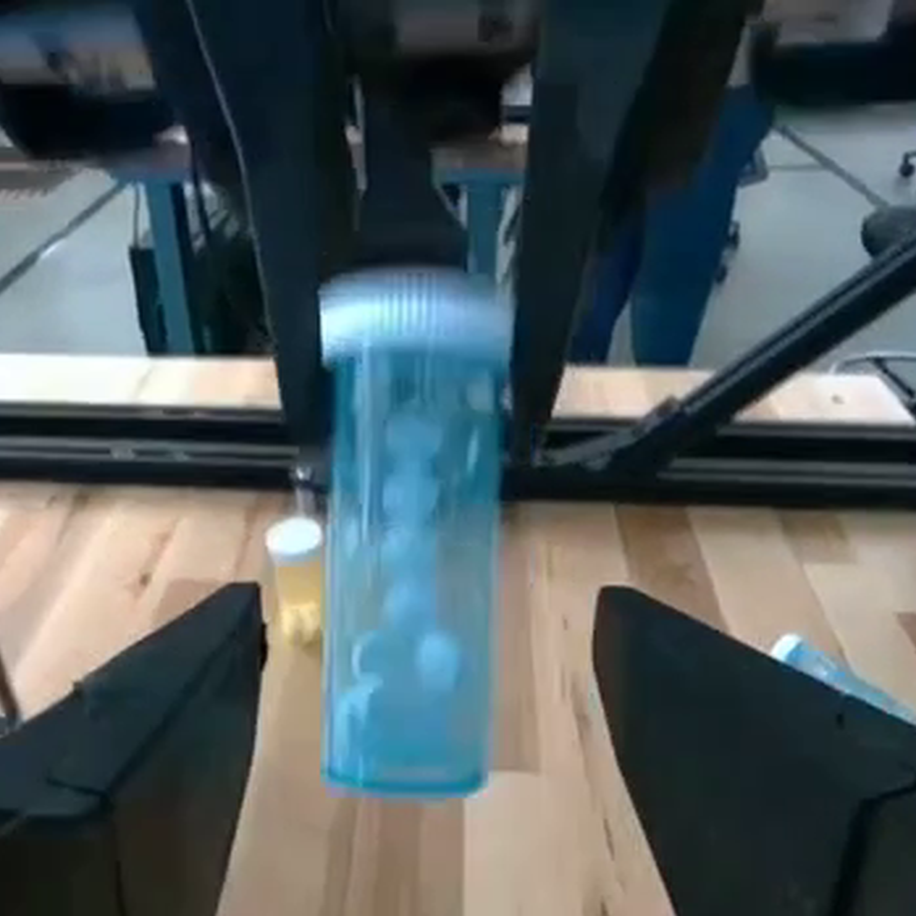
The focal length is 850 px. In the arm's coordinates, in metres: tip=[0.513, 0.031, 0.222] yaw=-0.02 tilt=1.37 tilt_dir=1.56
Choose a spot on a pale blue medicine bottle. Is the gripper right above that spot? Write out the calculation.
Pale blue medicine bottle: at (405, 536)
Going straight down, the gripper lands at: (445, 695)
Error right in the picture ≈ -0.005 m
Error up in the picture ≈ 0.013 m
Picture right, in the arm's axes = (cos(yaw), sin(yaw)) = (cos(-0.02), sin(-0.02)) = (1.000, -0.020)
Picture up, in the arm's axes = (-sin(yaw), cos(yaw)) = (0.020, 1.000)
Move = error right * picture right + error up * picture up = -0.005 * (1.000, -0.020) + 0.013 * (0.020, 1.000) = (-0.005, 0.013) m
Target = tip + move = (0.513, 0.031) + (-0.005, 0.013) = (0.508, 0.044) m
Distance to move = sqrt((-0.005)^2 + 0.013^2) = 0.014 m
Lined up (within 0.02 m)? 0.014 < 0.02, so yes
